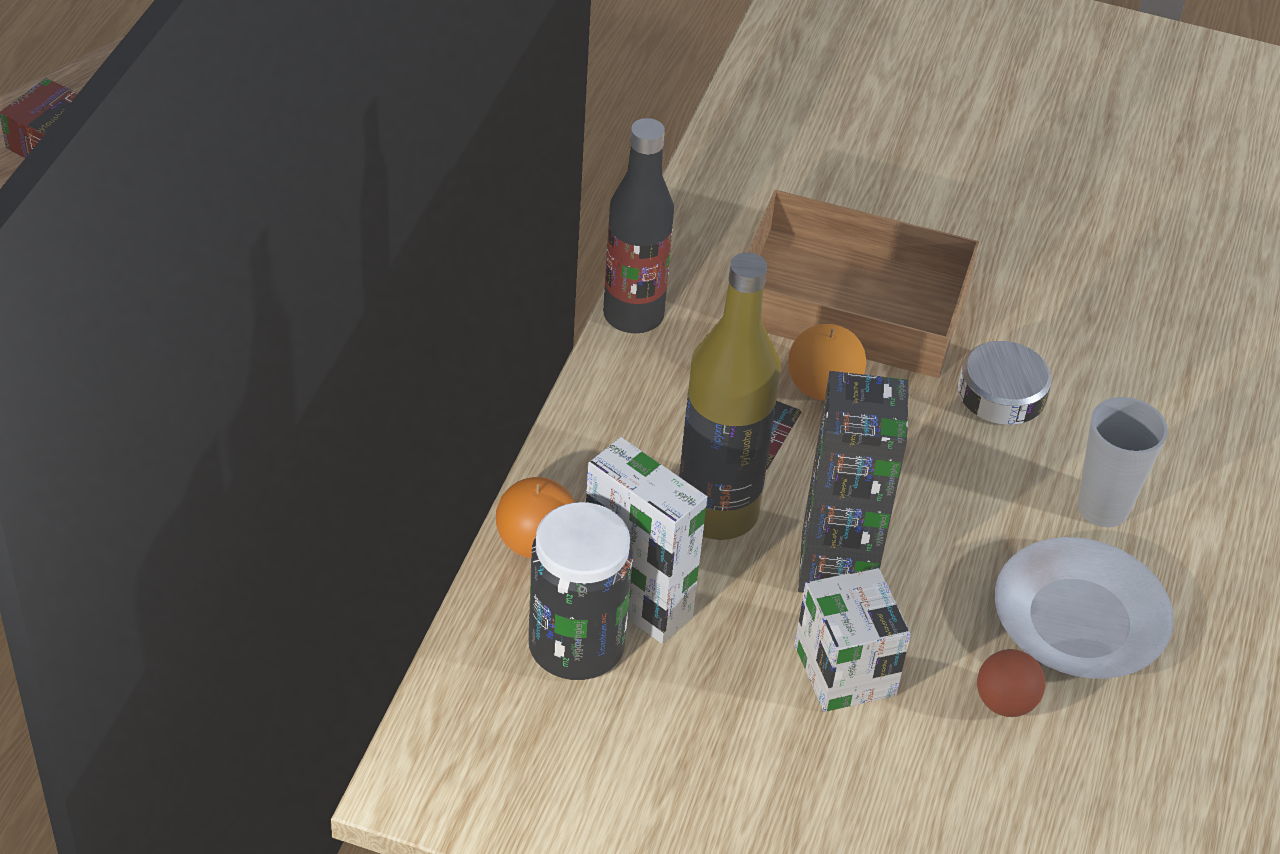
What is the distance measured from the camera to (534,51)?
2.689 meters

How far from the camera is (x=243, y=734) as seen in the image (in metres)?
2.348

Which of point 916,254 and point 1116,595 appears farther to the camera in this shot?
point 916,254

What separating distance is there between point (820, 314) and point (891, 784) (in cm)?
50.6

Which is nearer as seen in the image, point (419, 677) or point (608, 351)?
point (419, 677)

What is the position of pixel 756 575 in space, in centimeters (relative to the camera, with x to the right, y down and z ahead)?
(10.3, 13.1, 202.0)

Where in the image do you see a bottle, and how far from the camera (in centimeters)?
(639,236), 212.2 centimeters

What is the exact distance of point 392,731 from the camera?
6.189ft

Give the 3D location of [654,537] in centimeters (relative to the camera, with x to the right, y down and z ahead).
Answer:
(1.2, 9.0, 187.7)

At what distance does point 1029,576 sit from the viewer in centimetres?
202.4

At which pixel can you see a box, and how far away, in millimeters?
(854, 475), 1891 millimeters

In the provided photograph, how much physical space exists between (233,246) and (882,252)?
0.685 m

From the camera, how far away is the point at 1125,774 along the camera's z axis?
189.9cm

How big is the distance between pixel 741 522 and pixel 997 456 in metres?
0.268

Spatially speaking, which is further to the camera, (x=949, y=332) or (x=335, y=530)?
(x=335, y=530)

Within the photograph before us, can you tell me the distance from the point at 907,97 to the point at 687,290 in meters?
0.398

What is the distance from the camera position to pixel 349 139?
215.5cm

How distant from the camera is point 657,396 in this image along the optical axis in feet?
7.088

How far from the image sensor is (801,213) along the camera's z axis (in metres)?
2.296
